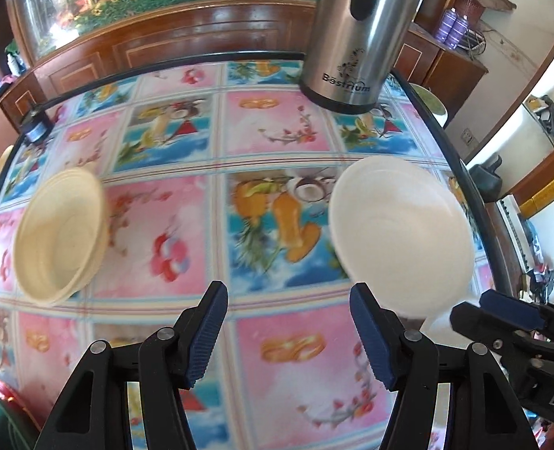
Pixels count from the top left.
<question>Locate the steel thermos and estimate the distance from the camera (centimeters). Write "null" for anything that's not in the picture.</question>
<answer>(354, 36), 21.1 cm</answer>
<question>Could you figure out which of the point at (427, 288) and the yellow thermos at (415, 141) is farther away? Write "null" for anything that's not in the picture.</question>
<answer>null</answer>
<question>Which is nearer in depth, the point at (197, 428) or the white bowl at (402, 231)? Write "null" for anything that's not in the picture.</question>
<answer>The point at (197, 428).</answer>
